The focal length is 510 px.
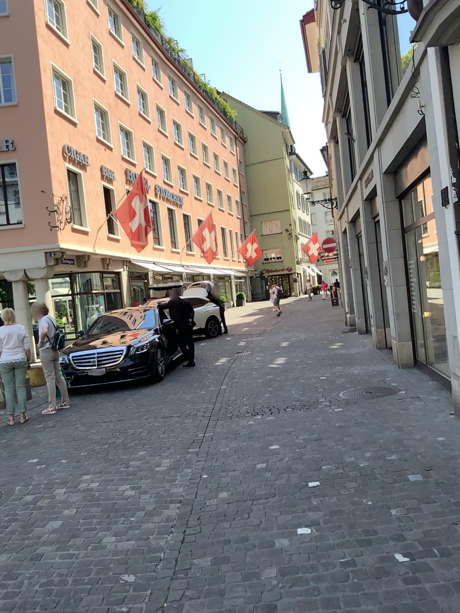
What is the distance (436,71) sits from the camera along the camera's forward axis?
4.35m

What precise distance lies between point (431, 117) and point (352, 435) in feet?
9.75

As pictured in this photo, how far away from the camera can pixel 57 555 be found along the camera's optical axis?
3.10 meters

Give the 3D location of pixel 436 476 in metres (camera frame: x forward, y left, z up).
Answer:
(3.68, -1.47, -1.23)

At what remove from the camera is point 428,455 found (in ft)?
13.5

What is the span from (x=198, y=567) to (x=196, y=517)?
650 mm

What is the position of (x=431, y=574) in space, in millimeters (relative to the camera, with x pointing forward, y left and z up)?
(2463, -962, -1298)

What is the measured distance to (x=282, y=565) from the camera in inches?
107

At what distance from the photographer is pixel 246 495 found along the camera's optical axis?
3725mm

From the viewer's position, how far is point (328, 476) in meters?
3.91

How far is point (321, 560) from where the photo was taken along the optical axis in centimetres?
272

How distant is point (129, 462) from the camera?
187 inches

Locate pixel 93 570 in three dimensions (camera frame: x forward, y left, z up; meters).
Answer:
(2.89, 0.78, -1.50)

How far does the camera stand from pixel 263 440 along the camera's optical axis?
497 cm
